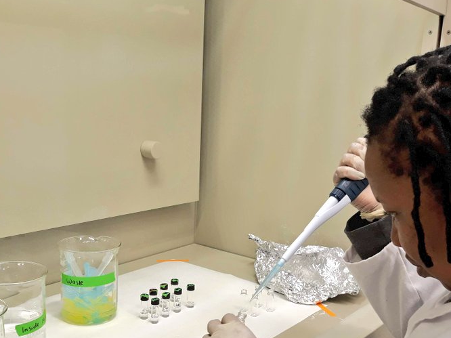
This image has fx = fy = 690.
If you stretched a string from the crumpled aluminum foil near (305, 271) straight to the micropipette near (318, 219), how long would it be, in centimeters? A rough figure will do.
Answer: 24 centimeters
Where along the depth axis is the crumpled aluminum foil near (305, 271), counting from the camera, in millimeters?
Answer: 1188 millimeters
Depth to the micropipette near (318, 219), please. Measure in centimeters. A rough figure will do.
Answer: 96 centimeters
